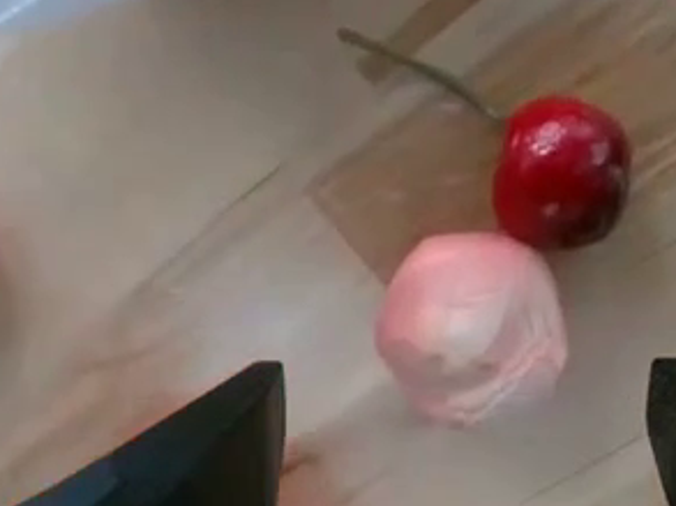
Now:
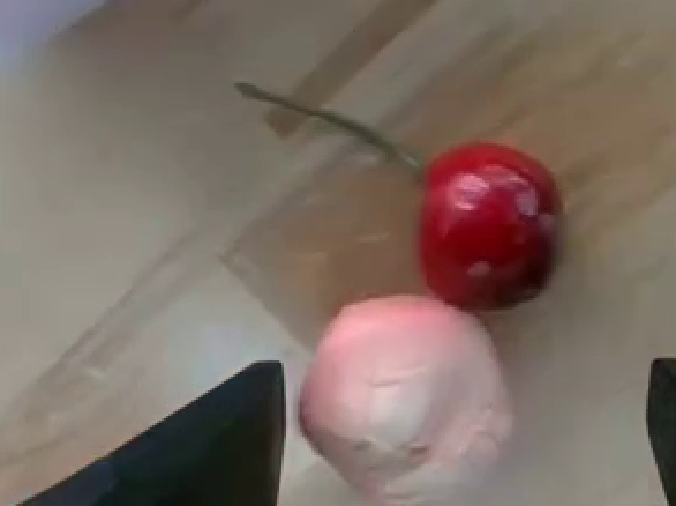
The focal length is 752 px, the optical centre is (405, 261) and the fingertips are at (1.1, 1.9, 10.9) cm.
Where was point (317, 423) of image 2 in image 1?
[395, 338]
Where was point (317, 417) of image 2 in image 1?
[395, 332]
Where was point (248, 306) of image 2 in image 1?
[328, 237]
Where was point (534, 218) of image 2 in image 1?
[603, 168]
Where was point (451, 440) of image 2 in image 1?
[515, 360]
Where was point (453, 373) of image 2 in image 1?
[520, 301]
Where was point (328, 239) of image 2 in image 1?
[410, 178]
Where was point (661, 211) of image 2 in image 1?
out of view
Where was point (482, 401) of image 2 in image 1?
[544, 329]
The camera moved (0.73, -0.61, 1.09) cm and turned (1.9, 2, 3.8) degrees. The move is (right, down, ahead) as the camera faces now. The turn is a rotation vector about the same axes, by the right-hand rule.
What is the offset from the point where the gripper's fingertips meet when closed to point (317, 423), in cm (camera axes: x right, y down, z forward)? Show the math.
Same point in image 1: (395, 338)
Lens distortion: small
With the camera's turn undone = (395, 338) rotated by (-1.9, -2, -3.8) degrees = (375, 365)
Shift in x = 375 - 317 = 58 px
Pixels from centre = 375 - 405 = -30 px
Depth = (focal length × move right - pixels from centre × move ahead) / shift = (752 × 0.73 - (-30) × 1.09) / 58 = (548.96 - (-32.7)) / 58 = 581.66 / 58 = 10.0 cm
Right of the camera = (x - centre x) × depth / focal length = (317 - 405) × 10.0 / 752 = -1.2 cm
Down from the camera = (y - centre y) × depth / focal length = (423 - 261) × 10.0 / 752 = 2.2 cm
From the fingertips = (right, down, depth) - fingertips = (-1.2, 2.2, 10.0) - (1.1, 1.9, 10.9) = (-2.3, 0.3, -0.9) cm
Between the fingers? maybe
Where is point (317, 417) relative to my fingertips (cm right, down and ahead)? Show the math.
Same point in image 1: (395, 332)
Lens distortion: small
With the camera's turn undone = (395, 332) rotated by (-1.9, -2, -3.8) degrees = (374, 359)
Shift in y = 359 - 417 = -58 px
Pixels from centre = 359 - 261 = 98 px
Depth = (focal length × move down - pixels from centre × move ahead) / shift = (752 × (-0.61) - 98 × 1.09) / (-58) = (-458.72 - 106.82) / (-58) = -565.54 / (-58) = 9.8 cm
Right of the camera = (x - centre x) × depth / focal length = (317 - 405) × 9.8 / 752 = -1.1 cm
Down from the camera = (y - centre y) × depth / focal length = (417 - 261) × 9.8 / 752 = 2.0 cm
From the fingertips = (right, down, depth) - fingertips = (-1.1, 2.0, 9.8) - (1.1, 1.9, 10.9) = (-2.2, 0.1, -1.1) cm
Between the fingers? maybe
